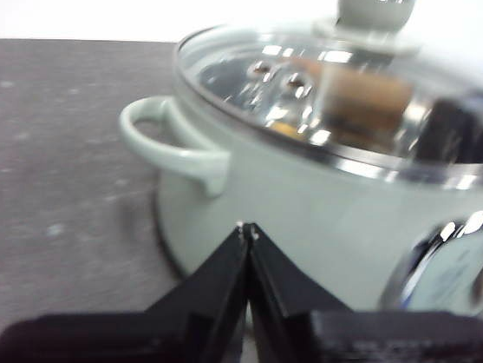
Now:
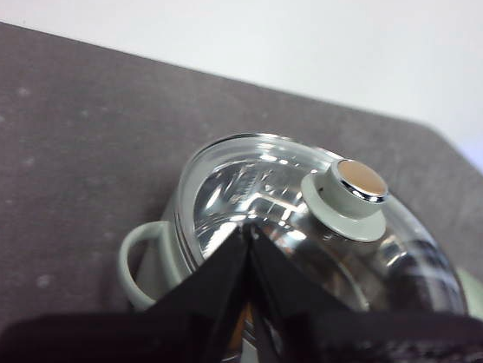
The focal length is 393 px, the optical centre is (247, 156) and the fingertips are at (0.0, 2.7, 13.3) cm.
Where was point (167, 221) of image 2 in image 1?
[171, 96]
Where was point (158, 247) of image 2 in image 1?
[168, 125]
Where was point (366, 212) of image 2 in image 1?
[399, 18]
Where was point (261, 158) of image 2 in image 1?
[265, 53]
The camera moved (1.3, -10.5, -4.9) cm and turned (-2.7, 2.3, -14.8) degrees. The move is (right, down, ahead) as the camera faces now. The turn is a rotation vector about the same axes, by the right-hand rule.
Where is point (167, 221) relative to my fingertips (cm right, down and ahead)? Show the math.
Match in image 1: (171, 96)
Lens distortion: small
With the camera's turn undone = (171, 96) rotated by (2.7, -2.3, 14.8) degrees = (175, 57)
Shift in y = 57 - 221 = -164 px
Pixels from centre = 57 - 156 = -99 px
Depth = (focal length * move down - pixels from centre * move ahead) / shift = (393 * (-10.5) - (-99) * (-4.9)) / (-164) = (-4126.5 - 485.1) / (-164) = -4611.6 / (-164) = 28.1 cm
Right of the camera = (x - centre x) * depth / focal length = (167 - 247) * 28.1 / 393 = -5.7 cm
Down from the camera = (y - centre y) * depth / focal length = (221 - 156) * 28.1 / 393 = 4.6 cm
From the fingertips = (right, down, depth) - fingertips = (-5.7, 4.6, 28.1) - (0.0, 2.7, 13.3) = (-5.7, 1.9, 14.8) cm
Would the fingertips close on that exact spot? no
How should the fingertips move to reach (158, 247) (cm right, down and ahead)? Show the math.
Match in image 1: (168, 125)
Lens distortion: small
With the camera's turn undone = (168, 125) rotated by (2.7, -2.3, 14.8) degrees = (164, 85)
Shift in y = 85 - 247 = -162 px
Pixels from centre = 85 - 156 = -71 px
Depth = (focal length * move down - pixels from centre * move ahead) / shift = (393 * (-10.5) - (-71) * (-4.9)) / (-162) = (-4126.5 - 347.9) / (-162) = -4474.4 / (-162) = 27.6 cm
Right of the camera = (x - centre x) * depth / focal length = (158 - 247) * 27.6 / 393 = -6.3 cm
Down from the camera = (y - centre y) * depth / focal length = (247 - 156) * 27.6 / 393 = 6.4 cm
From the fingertips = (right, down, depth) - fingertips = (-6.3, 6.4, 27.6) - (0.0, 2.7, 13.3) = (-6.3, 3.7, 14.3) cm
Would the fingertips close on that exact spot? no
